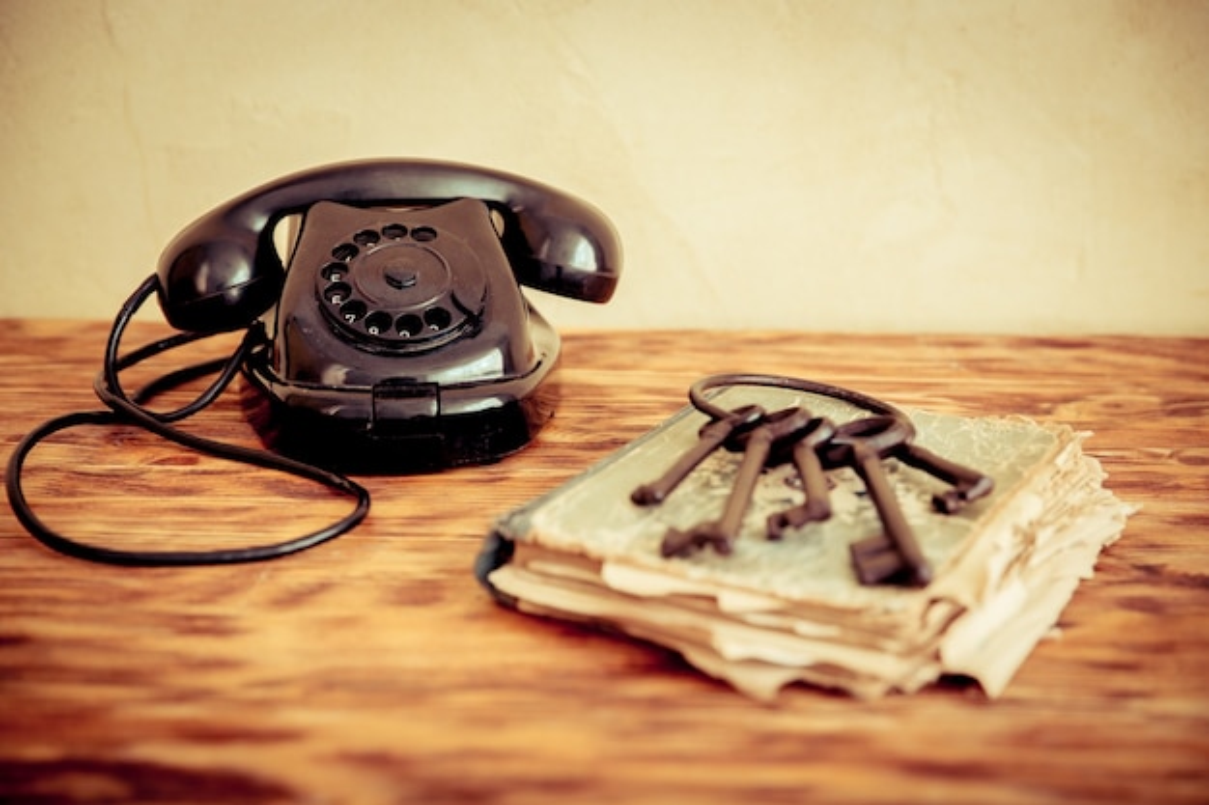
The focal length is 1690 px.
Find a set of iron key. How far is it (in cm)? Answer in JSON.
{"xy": [810, 468], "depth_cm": 71.0}
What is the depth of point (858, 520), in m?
0.69
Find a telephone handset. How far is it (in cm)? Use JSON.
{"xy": [394, 307], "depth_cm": 83.9}
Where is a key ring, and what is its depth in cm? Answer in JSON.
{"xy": [794, 387], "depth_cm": 83.2}
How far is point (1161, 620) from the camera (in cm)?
68.0
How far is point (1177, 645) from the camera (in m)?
0.66
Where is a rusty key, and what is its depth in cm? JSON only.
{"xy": [881, 493], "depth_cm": 68.2}
